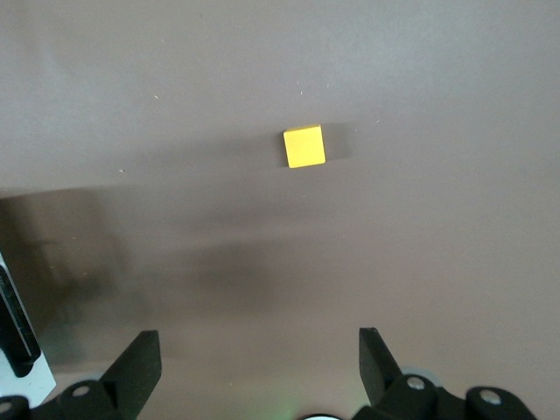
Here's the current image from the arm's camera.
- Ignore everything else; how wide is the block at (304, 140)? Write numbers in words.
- fifty millimetres
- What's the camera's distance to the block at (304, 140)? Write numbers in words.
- four hundred fifty-seven millimetres
